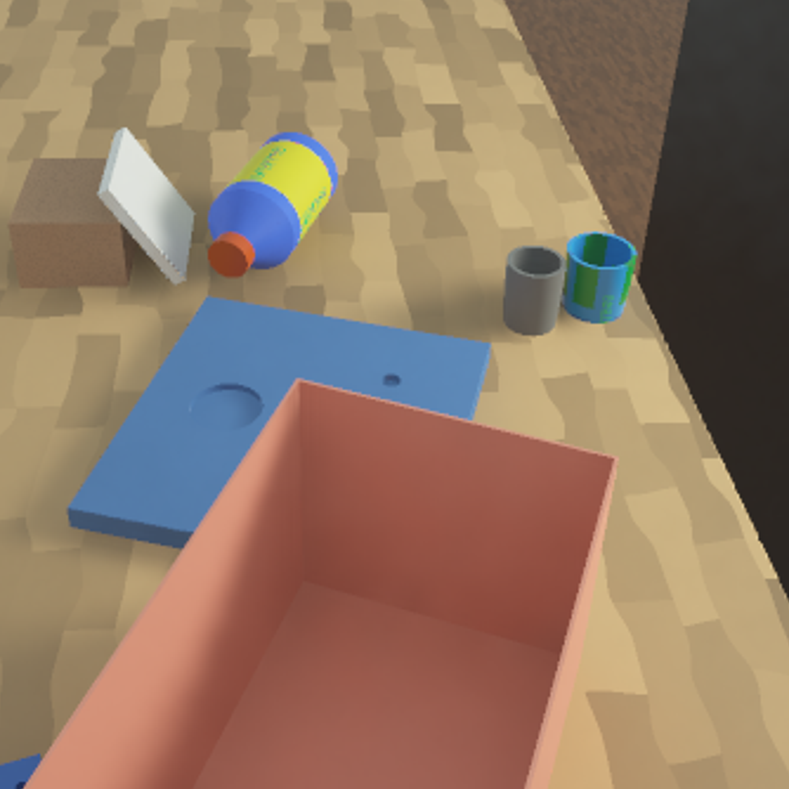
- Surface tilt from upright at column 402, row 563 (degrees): 0°
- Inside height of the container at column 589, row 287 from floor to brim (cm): 4.3 centimetres
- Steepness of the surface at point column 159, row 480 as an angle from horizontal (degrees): 0°
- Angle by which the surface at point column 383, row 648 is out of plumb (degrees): 90°
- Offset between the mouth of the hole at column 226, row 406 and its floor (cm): 0.5 centimetres
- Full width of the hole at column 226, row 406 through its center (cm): 4.4 centimetres
